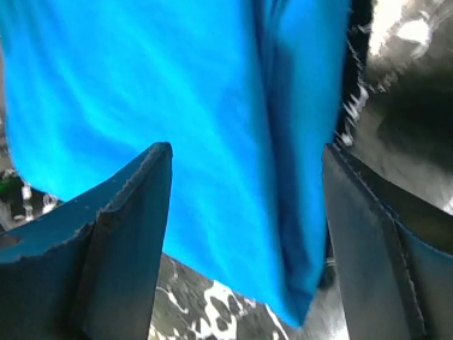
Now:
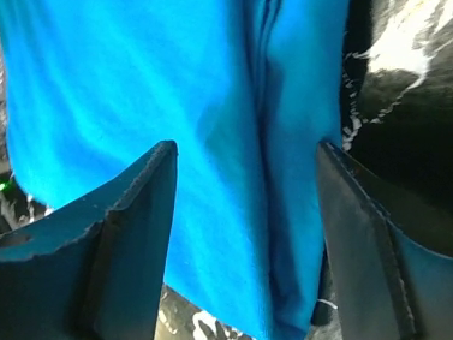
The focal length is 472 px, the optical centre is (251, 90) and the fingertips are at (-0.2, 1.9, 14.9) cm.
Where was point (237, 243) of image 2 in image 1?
[250, 214]
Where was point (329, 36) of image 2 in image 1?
[335, 19]
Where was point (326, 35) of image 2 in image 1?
[332, 18]
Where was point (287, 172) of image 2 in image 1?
[297, 146]
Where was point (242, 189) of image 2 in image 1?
[253, 165]
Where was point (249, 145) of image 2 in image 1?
[260, 124]
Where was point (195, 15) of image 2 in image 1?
[206, 5]
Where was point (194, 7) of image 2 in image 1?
out of view
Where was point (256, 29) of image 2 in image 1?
[266, 16]
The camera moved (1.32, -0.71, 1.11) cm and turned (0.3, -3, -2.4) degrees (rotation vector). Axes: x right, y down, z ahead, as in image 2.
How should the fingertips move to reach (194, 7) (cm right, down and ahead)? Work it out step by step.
In image 1: out of view, so can't triangulate
Depth ≈ 14.7 cm
Right of the camera = (x − centre x) × depth ÷ focal length = (194 − 251) × 14.7 ÷ 472 = -1.8 cm
Down from the camera = (y − centre y) × depth ÷ focal length = (7 − 90) × 14.7 ÷ 472 = -2.6 cm
Offset = (right, down, depth) − fingertips = (-1.8, -2.6, 14.7) − (-0.2, 1.9, 14.9) = (-1.6, -4.5, -0.2) cm
Would the fingertips close on that exact spot? no
